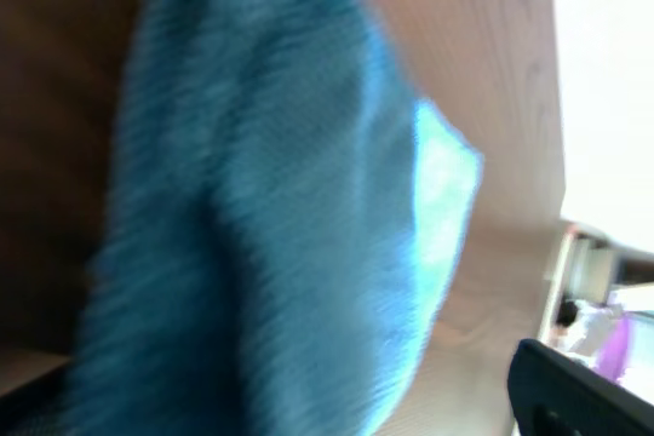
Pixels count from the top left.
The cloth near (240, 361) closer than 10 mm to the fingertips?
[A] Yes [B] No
[B] No
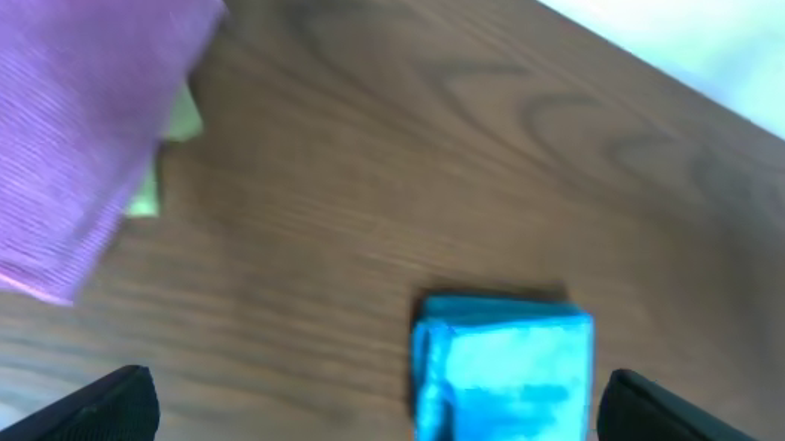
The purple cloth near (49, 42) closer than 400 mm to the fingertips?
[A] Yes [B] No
[A] Yes
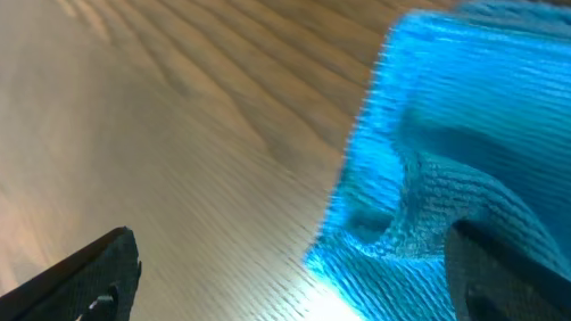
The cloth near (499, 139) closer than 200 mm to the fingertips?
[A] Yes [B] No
[A] Yes
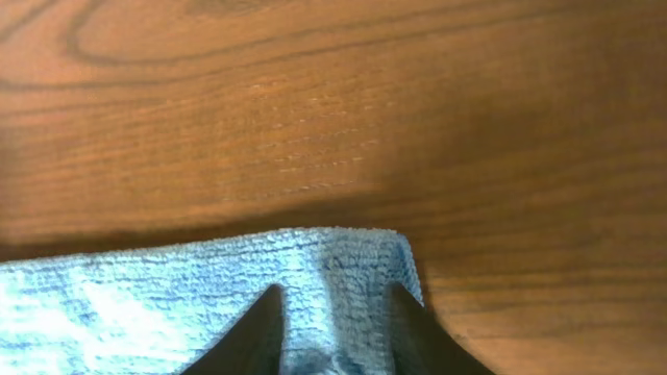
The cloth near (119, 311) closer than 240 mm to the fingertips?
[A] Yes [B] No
[A] Yes
